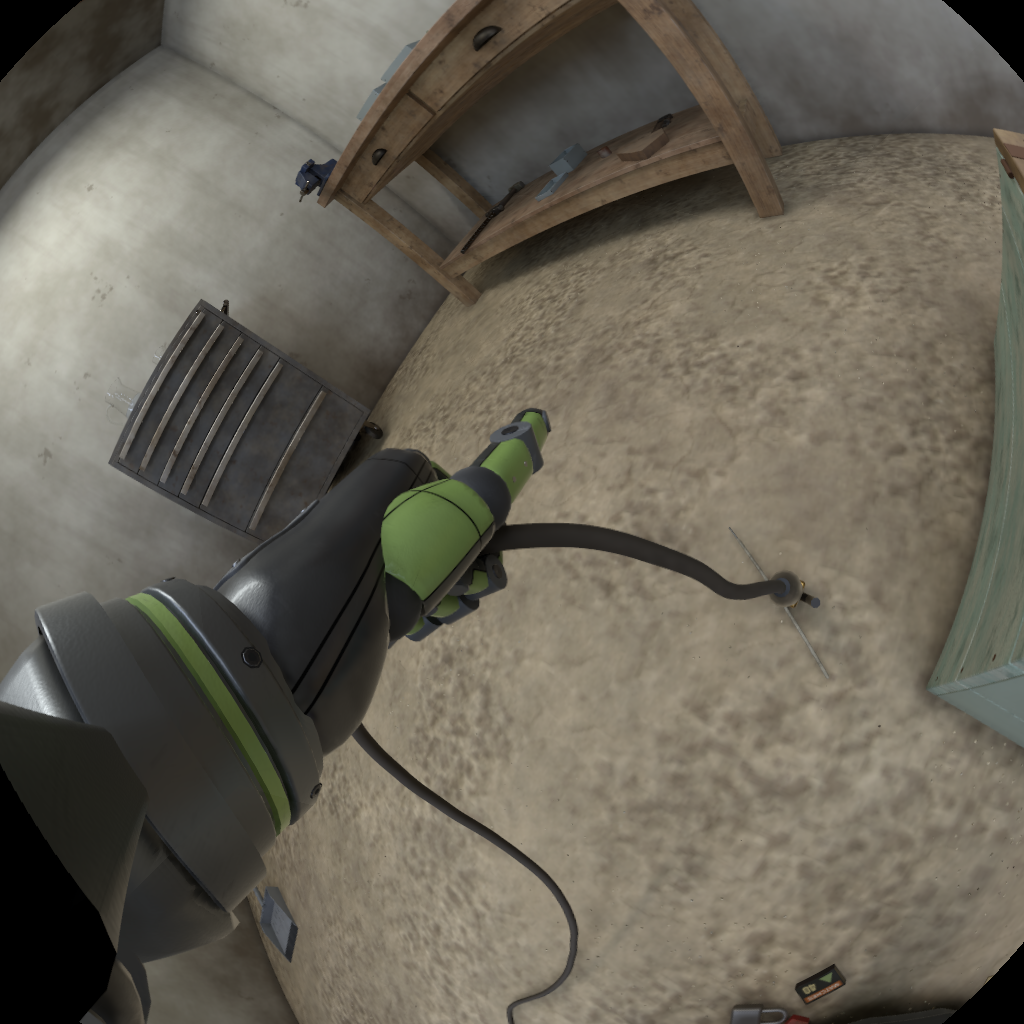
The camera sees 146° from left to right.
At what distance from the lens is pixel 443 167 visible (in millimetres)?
1412

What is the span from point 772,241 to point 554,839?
1.246 meters

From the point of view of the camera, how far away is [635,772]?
1.443ft

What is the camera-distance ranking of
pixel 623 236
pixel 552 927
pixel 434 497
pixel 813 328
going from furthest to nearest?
pixel 623 236, pixel 813 328, pixel 552 927, pixel 434 497

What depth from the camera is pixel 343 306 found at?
1.760 metres

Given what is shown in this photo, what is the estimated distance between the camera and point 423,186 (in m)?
1.649

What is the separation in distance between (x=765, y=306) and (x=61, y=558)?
8.875 ft

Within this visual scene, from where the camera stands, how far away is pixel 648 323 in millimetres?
817

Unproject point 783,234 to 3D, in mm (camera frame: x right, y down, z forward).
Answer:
(632, -646, 629)

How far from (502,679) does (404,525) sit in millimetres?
635

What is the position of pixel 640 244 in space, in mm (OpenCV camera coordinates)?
(392, -815, 998)

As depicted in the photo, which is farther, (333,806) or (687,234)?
(687,234)

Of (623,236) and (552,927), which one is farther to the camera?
(623,236)

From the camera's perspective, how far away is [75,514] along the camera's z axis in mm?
1062

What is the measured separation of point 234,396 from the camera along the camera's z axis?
1153 millimetres

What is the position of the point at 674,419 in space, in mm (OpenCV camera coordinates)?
(287, -163, 660)

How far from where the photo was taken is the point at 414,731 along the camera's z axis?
74.7cm

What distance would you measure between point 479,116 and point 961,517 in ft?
6.646

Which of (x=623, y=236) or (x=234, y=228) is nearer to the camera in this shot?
(x=623, y=236)

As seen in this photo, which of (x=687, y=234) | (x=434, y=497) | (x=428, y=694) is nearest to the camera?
(x=434, y=497)

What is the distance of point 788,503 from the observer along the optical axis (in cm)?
46.1

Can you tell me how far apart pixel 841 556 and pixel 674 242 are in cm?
95.7

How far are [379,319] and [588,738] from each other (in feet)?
6.886
